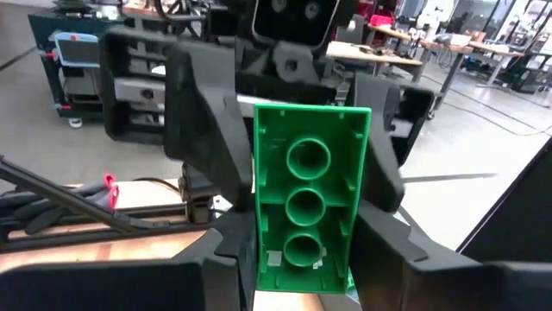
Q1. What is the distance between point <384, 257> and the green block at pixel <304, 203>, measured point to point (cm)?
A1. Somewhere around 3.2 centimetres.

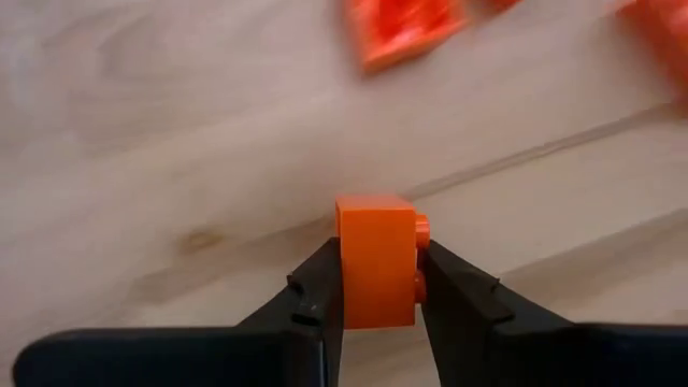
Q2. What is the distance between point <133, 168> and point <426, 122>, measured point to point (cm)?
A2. Somewhere around 11.1 centimetres.

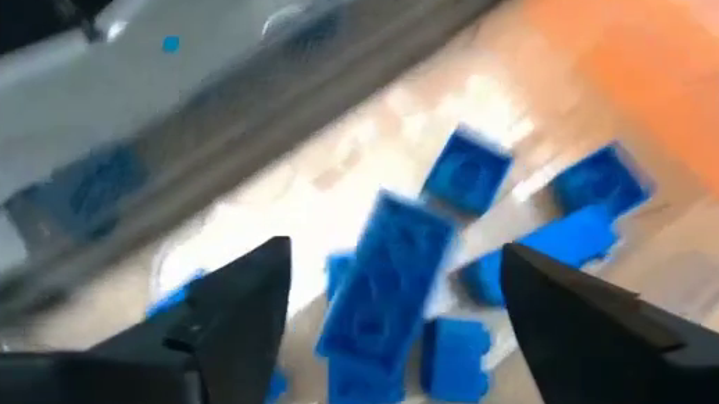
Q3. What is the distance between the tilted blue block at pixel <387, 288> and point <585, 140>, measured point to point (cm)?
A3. Somewhere around 13.9 centimetres.

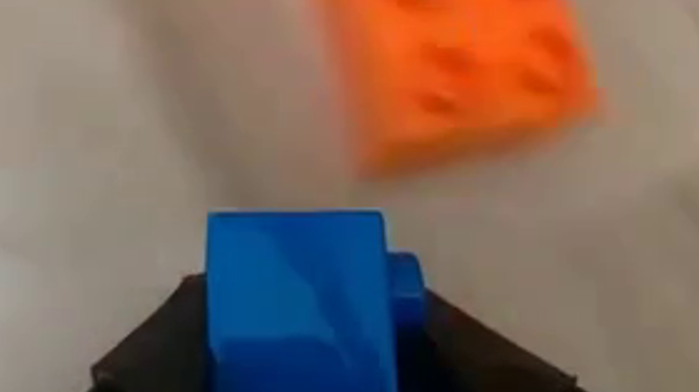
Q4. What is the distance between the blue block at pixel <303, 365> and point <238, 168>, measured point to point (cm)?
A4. Somewhere around 4.9 centimetres.

